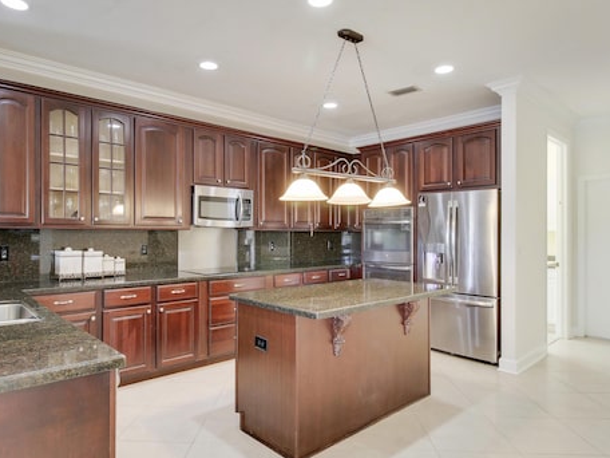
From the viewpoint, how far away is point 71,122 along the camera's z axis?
134 inches

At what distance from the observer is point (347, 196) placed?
9.98 feet

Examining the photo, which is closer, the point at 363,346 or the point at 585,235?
the point at 363,346

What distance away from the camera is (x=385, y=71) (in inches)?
143

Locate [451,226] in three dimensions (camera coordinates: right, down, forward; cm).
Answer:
(153, -1, 452)

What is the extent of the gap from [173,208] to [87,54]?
147 centimetres

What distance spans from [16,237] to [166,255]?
4.47 feet

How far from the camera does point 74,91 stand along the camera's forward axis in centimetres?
352

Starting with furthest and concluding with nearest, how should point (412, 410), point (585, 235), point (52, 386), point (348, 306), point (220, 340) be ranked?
point (585, 235), point (220, 340), point (412, 410), point (348, 306), point (52, 386)

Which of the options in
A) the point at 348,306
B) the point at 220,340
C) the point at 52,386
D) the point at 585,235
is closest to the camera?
the point at 52,386

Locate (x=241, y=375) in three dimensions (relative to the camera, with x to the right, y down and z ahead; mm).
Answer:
(-434, 992, 2780)

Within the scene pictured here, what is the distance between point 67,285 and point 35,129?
1.25 metres

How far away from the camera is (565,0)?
8.65 ft

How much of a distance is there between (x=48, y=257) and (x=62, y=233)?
0.24m

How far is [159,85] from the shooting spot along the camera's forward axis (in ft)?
12.7

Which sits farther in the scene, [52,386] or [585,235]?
[585,235]

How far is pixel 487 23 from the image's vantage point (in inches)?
114

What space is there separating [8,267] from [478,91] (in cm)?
451

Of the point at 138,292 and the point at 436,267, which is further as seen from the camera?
the point at 436,267

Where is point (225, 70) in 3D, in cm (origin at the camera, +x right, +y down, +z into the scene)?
(-68, -133, 354)

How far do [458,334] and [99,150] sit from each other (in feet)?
12.9

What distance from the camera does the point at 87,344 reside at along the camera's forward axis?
5.03 feet

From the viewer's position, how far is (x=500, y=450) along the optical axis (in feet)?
8.38
